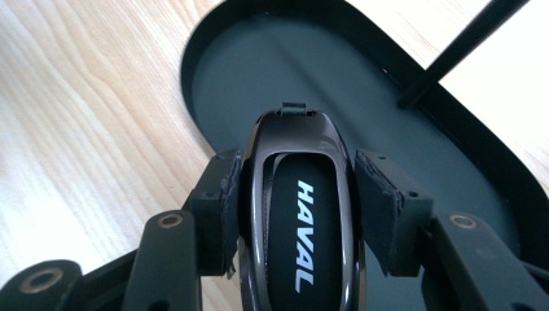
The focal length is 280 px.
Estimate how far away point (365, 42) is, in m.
0.234
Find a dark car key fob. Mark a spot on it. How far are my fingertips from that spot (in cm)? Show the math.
Where the fingertips would meet: at (296, 171), depth ≈ 11.2 cm
Dark car key fob: at (302, 244), depth ≈ 8.4 cm
Ahead = object depth - fingertip depth = 8.4 - 11.2 = -2.8 cm
Right of the fingertips ≈ 0.0 cm
Down from the fingertips ≈ 2.0 cm
Total distance = sqrt(ahead^2 + right^2 + down^2) = sqrt((-2.8)^2 + 0.0^2 + 2.0^2) = 3.4 cm
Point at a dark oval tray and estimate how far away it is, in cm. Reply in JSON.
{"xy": [275, 52], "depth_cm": 23.9}
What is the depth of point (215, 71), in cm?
23.5
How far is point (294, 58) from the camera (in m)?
0.238
